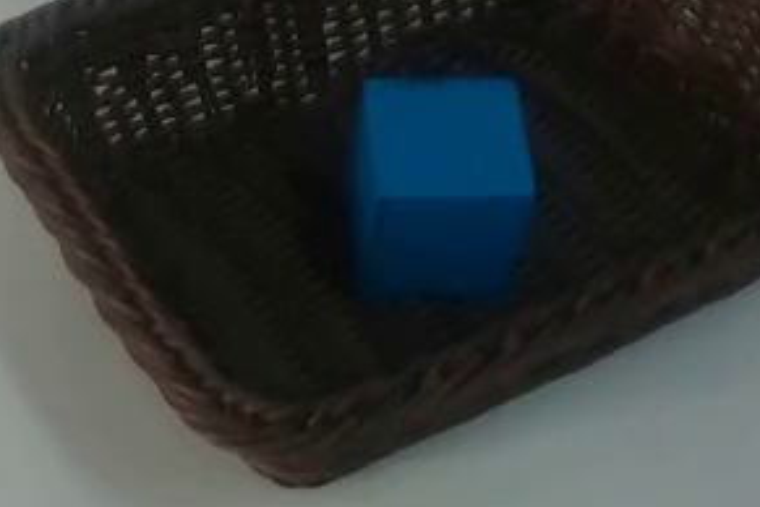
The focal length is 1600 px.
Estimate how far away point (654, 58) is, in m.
0.605
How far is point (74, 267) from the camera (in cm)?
46.9
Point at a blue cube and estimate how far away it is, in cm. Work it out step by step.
Location: (445, 173)
Edge pixels: (445, 79), (445, 296)
Apparent size = 296 - 79 = 217 px
Physical size ≈ 6.9 cm
Depth = focal length * physical size / apparent size = 1600 * 6.9 / 217 = 50.9 cm
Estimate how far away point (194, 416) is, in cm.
43.8
